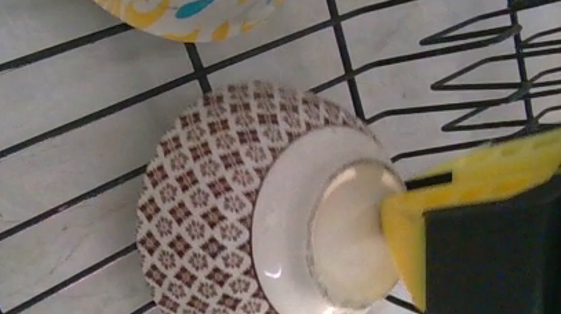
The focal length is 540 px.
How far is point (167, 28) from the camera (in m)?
0.197
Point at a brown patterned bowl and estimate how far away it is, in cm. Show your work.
Location: (262, 248)
Edges: (138, 211), (377, 222)
Apparent span = √((377 − 138)² + (222 − 211)²) = 239 px
True span ≈ 8.5 cm
Depth = focal length × true span ÷ apparent span = 540 × 8.5 ÷ 239 = 19.2 cm
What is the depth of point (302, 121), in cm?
18.8
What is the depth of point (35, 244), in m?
0.213
